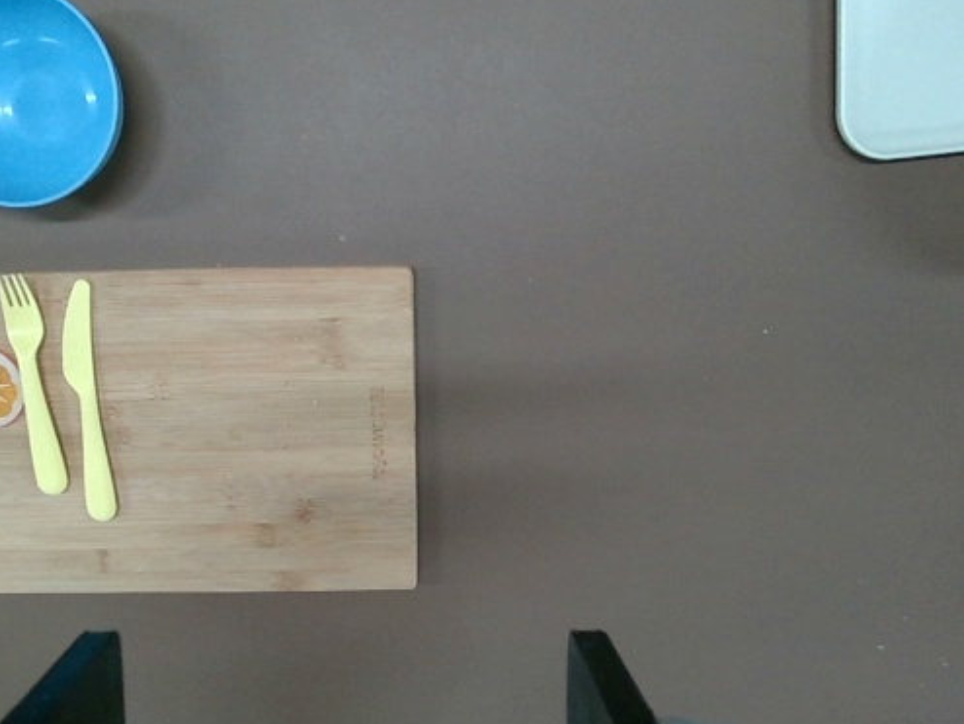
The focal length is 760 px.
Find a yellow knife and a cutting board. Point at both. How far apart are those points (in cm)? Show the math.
Yellow knife: at (79, 324), depth ≈ 52.2 cm
Cutting board: at (256, 391), depth ≈ 53.2 cm
Gap across the image ≈ 13.0 cm
Depth gap = 53.2 - 52.2 = 1.0 cm
Total distance = √(gap across the image² + depth gap²) = √(13.0² + 1.0²) = 13.0 cm
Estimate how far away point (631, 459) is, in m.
0.553
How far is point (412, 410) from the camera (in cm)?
53.5
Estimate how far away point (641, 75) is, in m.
0.504
